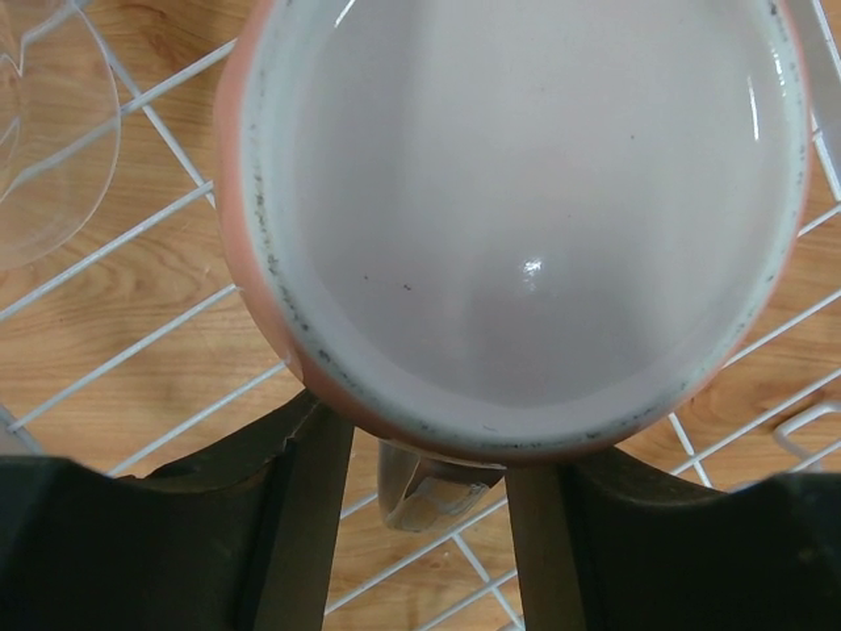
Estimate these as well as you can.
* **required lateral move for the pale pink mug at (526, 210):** Right
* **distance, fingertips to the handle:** 0.03 meters
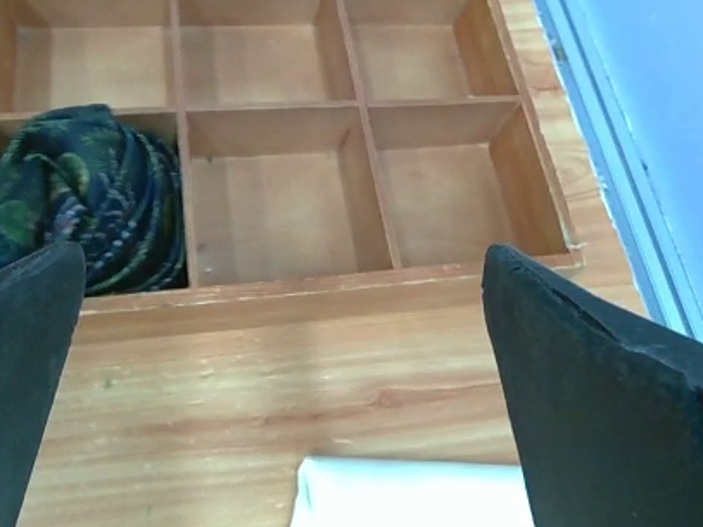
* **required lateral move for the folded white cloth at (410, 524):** Right
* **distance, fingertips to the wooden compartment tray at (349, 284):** 0.13 meters
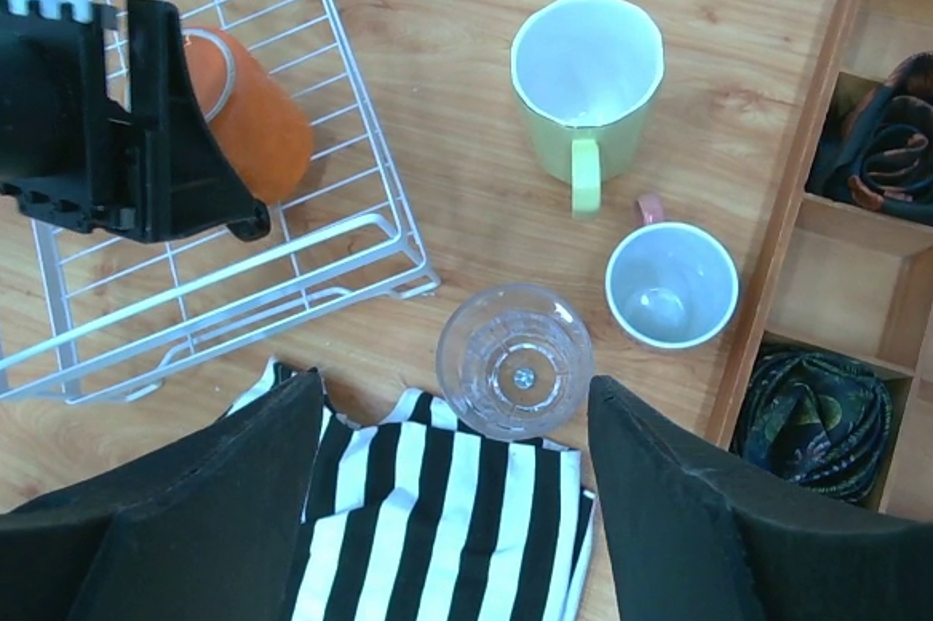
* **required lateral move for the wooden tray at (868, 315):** Right
